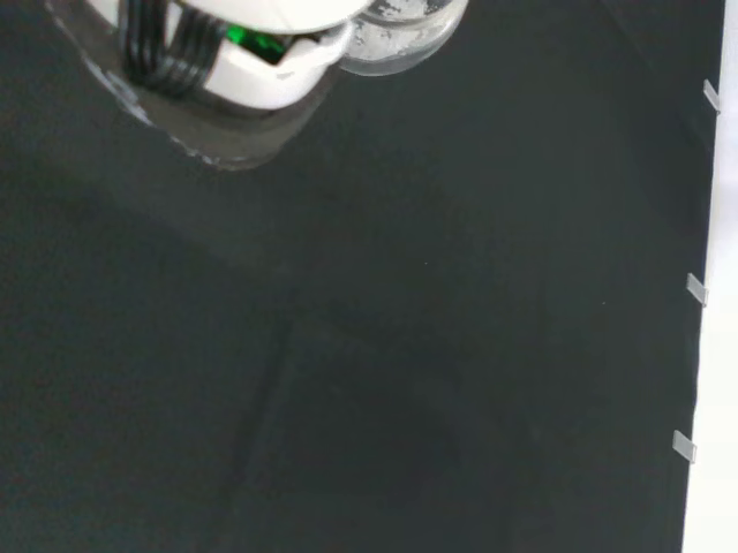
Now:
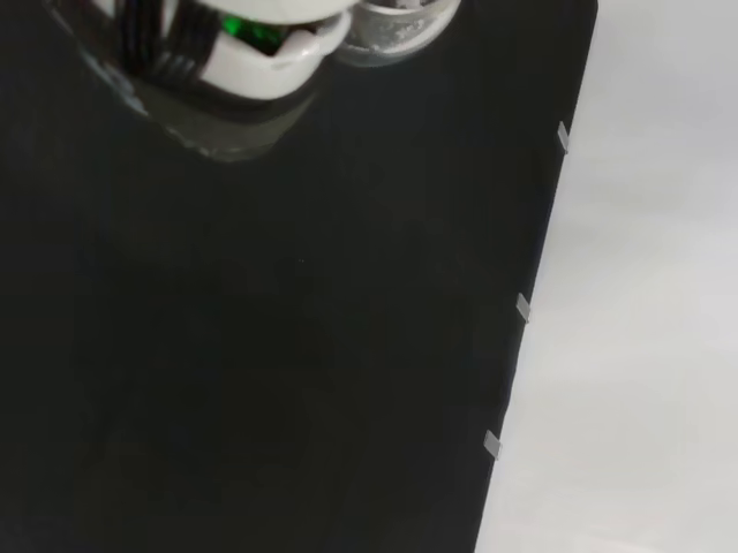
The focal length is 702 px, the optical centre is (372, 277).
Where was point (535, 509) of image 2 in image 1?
out of view
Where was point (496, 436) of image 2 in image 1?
[687, 436]
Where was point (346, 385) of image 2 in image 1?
[496, 391]
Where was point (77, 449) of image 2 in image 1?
[218, 476]
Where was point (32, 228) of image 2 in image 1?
[145, 261]
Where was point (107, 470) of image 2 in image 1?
[251, 496]
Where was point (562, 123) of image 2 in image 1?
[707, 82]
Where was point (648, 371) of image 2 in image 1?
out of view
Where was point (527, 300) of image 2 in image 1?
[700, 280]
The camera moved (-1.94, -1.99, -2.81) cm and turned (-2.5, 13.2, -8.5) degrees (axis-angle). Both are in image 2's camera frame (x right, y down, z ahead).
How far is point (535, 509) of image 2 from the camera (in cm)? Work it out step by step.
Match in image 1: out of view, so can't triangulate
Depth by eye ≈ 75.8 cm
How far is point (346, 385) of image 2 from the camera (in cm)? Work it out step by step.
Match in image 1: (496, 391)
Lens distortion: small
With the camera's turn undone = (496, 391) rotated by (2.5, -13.2, 8.5) degrees = (318, 364)
Shift in x = 318 - 346 = -28 px
Pixels from centre = 318 - 372 = -54 px
Depth = (focal length · move right - pixels from centre · move ahead) / shift = (702 · (-1.94) - (-54) · (-2.81)) / (-28) = (-1361.88 - 151.74) / (-28) = -1513.62 / (-28) = 54.1 cm
